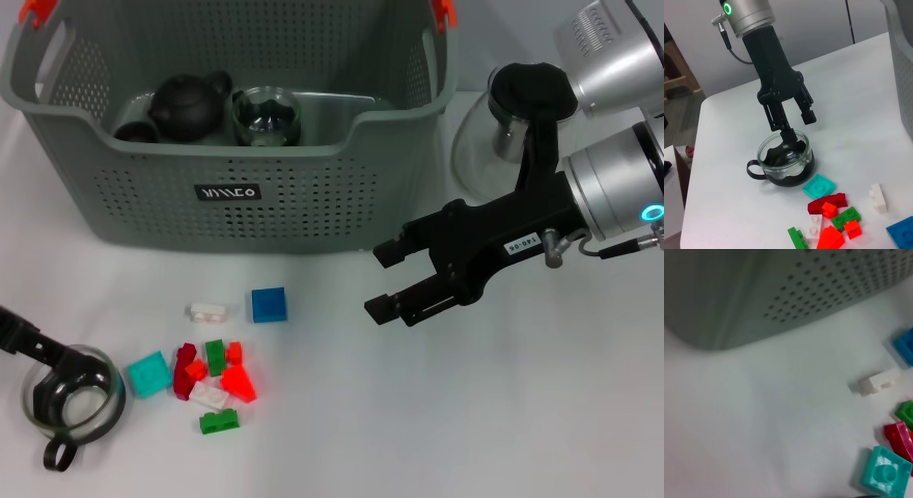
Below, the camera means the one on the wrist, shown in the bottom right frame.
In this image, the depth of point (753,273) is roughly 13.7 centimetres.
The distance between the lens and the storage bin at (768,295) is 16.5 centimetres.
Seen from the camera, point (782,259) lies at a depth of 13.5 centimetres.
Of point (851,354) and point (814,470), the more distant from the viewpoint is point (851,354).
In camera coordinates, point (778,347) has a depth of 25.8 centimetres.
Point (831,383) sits 26.6 centimetres from the camera.
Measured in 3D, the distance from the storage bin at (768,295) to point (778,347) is 9.4 centimetres.
